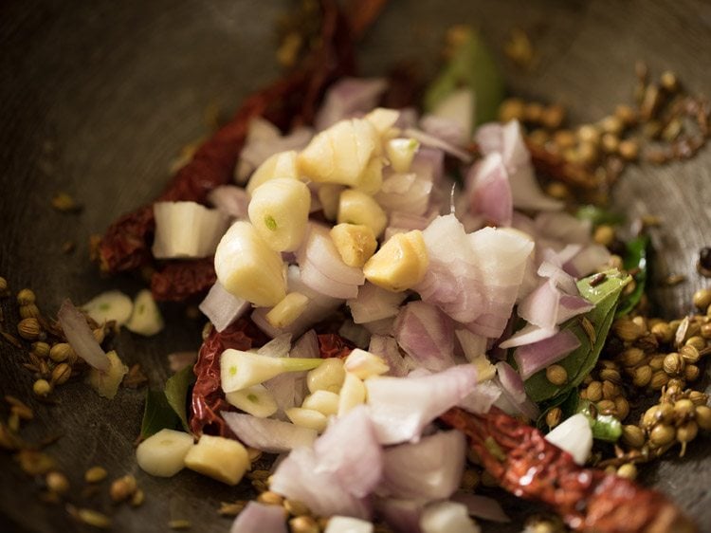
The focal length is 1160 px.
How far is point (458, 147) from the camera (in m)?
0.236
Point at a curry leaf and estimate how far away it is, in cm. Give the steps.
Position in the image: (586, 336)
Endpoints: (538, 402), (619, 272)
Apparent span = sqrt((619 - 538)^2 + (402 - 272)^2) = 153 px
Real span: about 2.7 cm
Distance = focal length * real span / apparent span = 1160 * 2.7 / 153 = 20.5 cm
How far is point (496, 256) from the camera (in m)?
0.201
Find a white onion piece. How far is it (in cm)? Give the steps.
Position in the image: (415, 400)
Endpoints: (372, 418), (476, 375)
Apparent span = sqrt((476 - 372)^2 + (418 - 375)^2) = 113 px
Real span: about 1.8 cm
Distance = focal length * real span / apparent span = 1160 * 1.8 / 113 = 18.5 cm
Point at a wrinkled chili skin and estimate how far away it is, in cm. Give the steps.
Position in the image: (210, 376)
Endpoints: (197, 434), (240, 319)
Apparent span = sqrt((240 - 197)^2 + (434 - 319)^2) = 123 px
Real span: about 2.2 cm
Distance = focal length * real span / apparent span = 1160 * 2.2 / 123 = 20.7 cm
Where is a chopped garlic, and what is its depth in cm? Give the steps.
Position in the image: (250, 266)
Endpoints: (227, 229), (275, 304)
Apparent span = sqrt((275 - 227)^2 + (304 - 229)^2) = 89 px
Real span: about 1.5 cm
Distance = focal length * real span / apparent span = 1160 * 1.5 / 89 = 19.6 cm
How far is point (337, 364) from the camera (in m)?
0.200
